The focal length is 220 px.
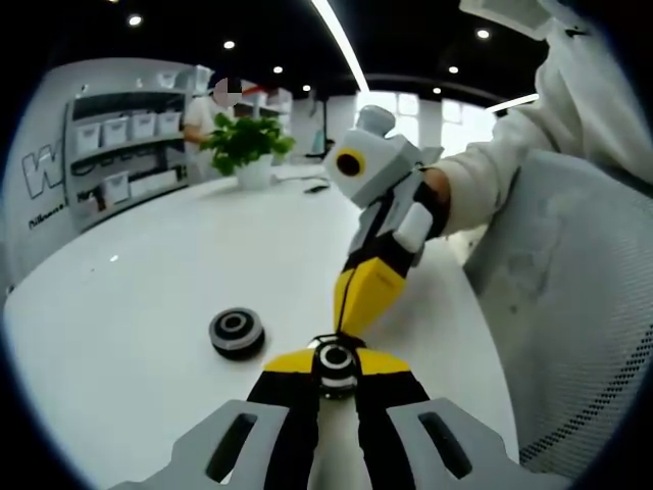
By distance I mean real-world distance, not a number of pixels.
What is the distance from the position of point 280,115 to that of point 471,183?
464.7 centimetres

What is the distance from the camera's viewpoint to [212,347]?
5.43 inches

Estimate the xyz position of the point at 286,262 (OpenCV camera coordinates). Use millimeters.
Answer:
(-57, 16, 261)

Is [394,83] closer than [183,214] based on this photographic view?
No

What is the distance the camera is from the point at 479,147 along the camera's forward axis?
21.2cm

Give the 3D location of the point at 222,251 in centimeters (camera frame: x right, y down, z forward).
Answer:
(-15.9, 0.3, 28.6)

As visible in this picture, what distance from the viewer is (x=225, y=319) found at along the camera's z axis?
142 mm

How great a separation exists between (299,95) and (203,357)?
5911mm

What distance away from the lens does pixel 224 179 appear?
3.722 ft

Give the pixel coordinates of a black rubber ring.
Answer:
(237, 352)

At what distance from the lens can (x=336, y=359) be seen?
119 millimetres

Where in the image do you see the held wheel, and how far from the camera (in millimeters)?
(336, 363), 116 millimeters

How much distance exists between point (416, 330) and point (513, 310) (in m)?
0.124

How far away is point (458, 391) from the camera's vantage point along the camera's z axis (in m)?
0.104

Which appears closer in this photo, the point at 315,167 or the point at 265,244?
the point at 265,244

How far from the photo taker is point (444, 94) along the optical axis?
3780mm

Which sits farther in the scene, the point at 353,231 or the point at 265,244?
the point at 353,231

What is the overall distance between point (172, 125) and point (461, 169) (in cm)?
252.3

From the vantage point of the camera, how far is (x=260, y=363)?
0.431 ft
